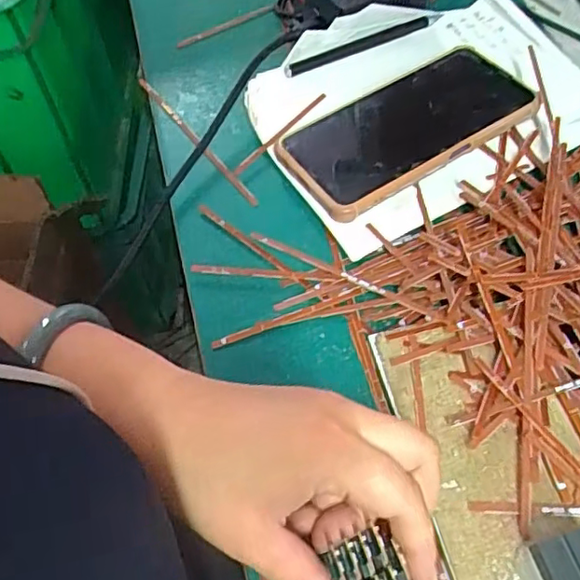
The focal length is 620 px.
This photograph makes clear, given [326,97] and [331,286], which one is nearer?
[331,286]

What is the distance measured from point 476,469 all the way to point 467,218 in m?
0.15

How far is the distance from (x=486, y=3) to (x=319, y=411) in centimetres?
36.2

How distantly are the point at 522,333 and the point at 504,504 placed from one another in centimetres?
8.5

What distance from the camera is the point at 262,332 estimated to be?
342 mm

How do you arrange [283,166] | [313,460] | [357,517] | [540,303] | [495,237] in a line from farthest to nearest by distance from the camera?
[283,166]
[495,237]
[540,303]
[357,517]
[313,460]

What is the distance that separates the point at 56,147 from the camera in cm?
71.4

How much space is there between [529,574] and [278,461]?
12.4 centimetres

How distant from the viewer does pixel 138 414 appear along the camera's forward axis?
0.24 metres

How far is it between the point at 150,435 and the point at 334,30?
31.2 centimetres

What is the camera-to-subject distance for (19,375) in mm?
165

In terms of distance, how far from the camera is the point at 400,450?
255 mm

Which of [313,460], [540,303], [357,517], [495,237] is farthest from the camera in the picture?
[495,237]

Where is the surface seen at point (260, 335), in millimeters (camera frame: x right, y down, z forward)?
(-16, 25, 342)

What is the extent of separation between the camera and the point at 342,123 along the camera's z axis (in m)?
0.40

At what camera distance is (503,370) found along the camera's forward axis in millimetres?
305

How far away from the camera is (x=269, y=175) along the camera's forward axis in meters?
0.40

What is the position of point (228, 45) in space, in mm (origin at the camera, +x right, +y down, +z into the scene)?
(-47, -187, 473)

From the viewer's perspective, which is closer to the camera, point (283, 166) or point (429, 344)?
point (429, 344)

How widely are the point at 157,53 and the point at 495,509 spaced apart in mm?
395

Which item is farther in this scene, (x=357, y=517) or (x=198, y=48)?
(x=198, y=48)

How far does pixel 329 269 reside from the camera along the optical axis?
35.4 cm

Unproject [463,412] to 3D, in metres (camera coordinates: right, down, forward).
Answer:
(0.085, 0.060, 0.302)
